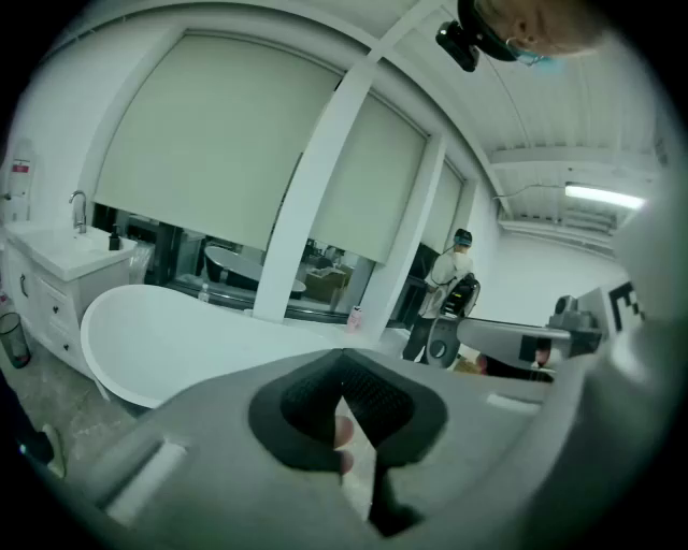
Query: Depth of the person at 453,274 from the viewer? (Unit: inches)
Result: Maybe 47.9in.
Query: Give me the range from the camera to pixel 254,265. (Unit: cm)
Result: I'd say 171.5cm.
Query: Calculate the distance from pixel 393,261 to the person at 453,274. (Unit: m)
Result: roughly 0.524m
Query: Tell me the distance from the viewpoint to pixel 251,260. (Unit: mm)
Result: Somewhere near 1685mm.
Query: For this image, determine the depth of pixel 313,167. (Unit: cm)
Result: Roughly 86.2cm.
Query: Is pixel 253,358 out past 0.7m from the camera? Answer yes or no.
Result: yes
